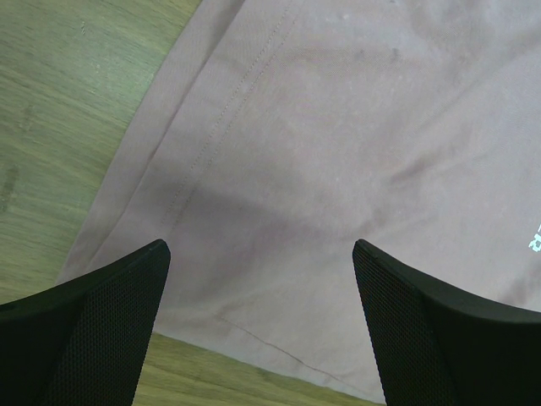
The depth at the spot at column 69, row 183 is 16.1 centimetres.
The spot at column 140, row 96 appears at a camera distance of 16.4 centimetres.
From the lens, the spot at column 161, row 233 is about 17.9 centimetres away.
Between the spot at column 131, row 16 and the spot at column 321, row 179, the greater distance from the camera belongs to the spot at column 321, row 179.
Looking through the camera, the spot at column 237, row 102 is about 17.8 centimetres away.
The spot at column 77, row 134 is at a depth of 15.8 centimetres.
